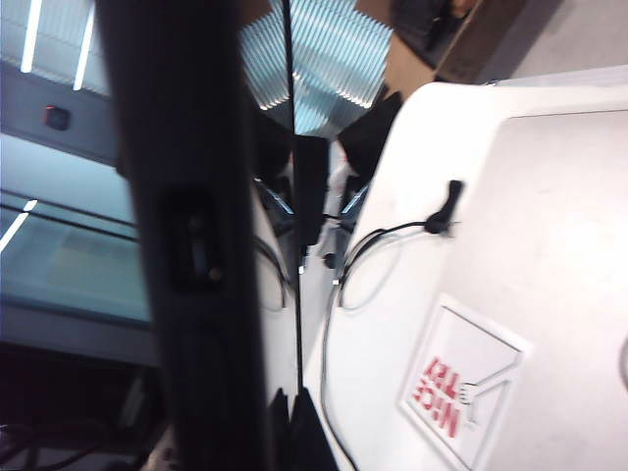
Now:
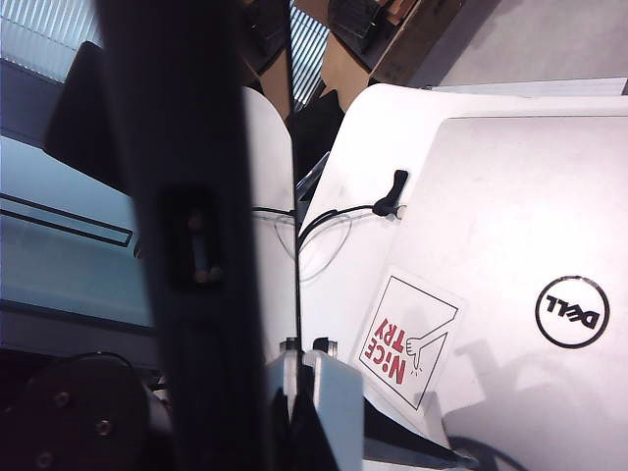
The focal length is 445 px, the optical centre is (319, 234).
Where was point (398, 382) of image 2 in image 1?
[450, 435]
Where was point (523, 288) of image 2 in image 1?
[605, 333]
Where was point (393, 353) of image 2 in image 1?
[445, 399]
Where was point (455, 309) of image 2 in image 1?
[517, 352]
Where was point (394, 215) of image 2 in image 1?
[448, 232]
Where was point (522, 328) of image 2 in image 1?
[602, 382]
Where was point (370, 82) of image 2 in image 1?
[435, 81]
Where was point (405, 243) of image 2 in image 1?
[458, 267]
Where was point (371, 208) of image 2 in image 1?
[422, 225]
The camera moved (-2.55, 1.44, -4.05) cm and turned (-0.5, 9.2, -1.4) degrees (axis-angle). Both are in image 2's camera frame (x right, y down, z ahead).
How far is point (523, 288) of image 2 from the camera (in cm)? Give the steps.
In image 1: (605, 333)
Lens distortion: small
With the camera's turn undone = (605, 333) rotated by (0.5, -9.2, 1.4) degrees = (510, 327)
Disparity in y = 327 - 288 = 39 px
Pixels from centre = 327 - 234 = 93 px
Depth = (focal length · move down - pixels from centre · move ahead) / disparity = (445 · 1.44 - 93 · (-4.05)) / 39 = (640.8 - (-376.65)) / 39 = 1017.45 / 39 = 26.1 cm
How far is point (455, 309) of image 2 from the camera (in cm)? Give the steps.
In image 1: (517, 352)
Lens distortion: small
With the camera's turn undone = (517, 352) rotated by (0.5, -9.2, 1.4) degrees = (433, 345)
Disparity in y = 345 - 309 = 36 px
Pixels from centre = 345 - 234 = 111 px
Depth = (focal length · move down - pixels from centre · move ahead) / disparity = (445 · 1.44 - 111 · (-4.05)) / 36 = (640.8 - (-449.55)) / 36 = 1090.35 / 36 = 30.3 cm
